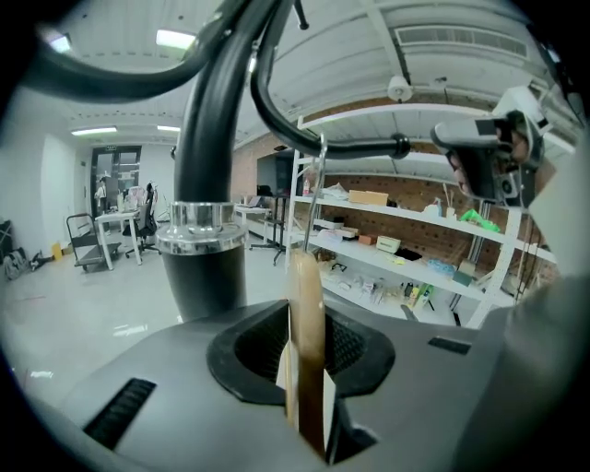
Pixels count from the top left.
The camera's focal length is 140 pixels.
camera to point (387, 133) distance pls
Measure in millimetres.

Roughly 1161 millimetres.

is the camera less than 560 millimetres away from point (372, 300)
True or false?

False.

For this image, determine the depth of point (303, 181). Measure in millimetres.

Roughly 1677 millimetres.

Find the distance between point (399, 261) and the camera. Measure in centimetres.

Roughly 99.8 centimetres.

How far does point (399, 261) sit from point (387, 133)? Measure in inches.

Roughly 53.3 inches.

